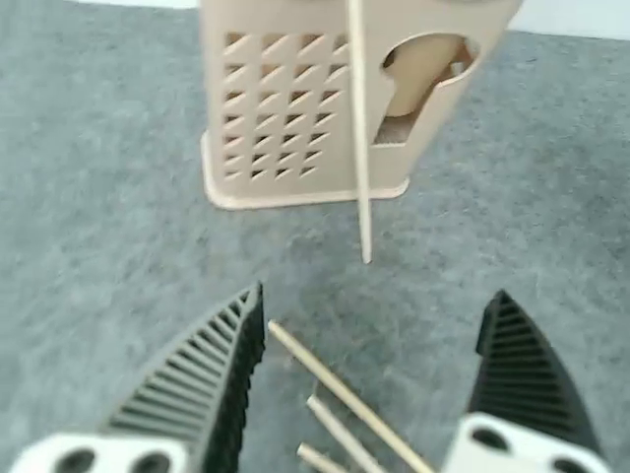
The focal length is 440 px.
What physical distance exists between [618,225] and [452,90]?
0.163m

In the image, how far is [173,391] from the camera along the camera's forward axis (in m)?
0.088

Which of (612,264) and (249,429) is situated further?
(612,264)

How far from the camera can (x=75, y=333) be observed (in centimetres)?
23.1

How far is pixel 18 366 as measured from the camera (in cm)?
22.2

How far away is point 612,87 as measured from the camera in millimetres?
351

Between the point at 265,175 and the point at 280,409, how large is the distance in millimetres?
129

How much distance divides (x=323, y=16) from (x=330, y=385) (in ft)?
0.573

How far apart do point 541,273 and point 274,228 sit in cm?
16.7

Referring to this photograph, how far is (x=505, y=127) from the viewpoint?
0.322 m

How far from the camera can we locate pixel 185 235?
26.1 cm

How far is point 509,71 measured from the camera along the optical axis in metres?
0.347

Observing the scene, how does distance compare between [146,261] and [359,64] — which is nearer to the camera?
[359,64]

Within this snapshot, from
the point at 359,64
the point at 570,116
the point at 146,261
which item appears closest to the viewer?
the point at 359,64

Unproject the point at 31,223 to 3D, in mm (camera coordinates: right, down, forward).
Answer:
(-161, -10, 255)

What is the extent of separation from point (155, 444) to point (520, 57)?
15.06 inches

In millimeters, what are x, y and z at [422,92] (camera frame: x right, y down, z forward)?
(56, -77, 231)

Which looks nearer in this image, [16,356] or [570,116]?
[16,356]

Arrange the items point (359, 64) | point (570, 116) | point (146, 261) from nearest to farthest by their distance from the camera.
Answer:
point (359, 64) < point (146, 261) < point (570, 116)

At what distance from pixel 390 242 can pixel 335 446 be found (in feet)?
0.390

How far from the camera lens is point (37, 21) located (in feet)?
1.056

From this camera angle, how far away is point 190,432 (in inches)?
3.14

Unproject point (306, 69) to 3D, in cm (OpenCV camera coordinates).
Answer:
(-0.3, -7.8, 20.3)
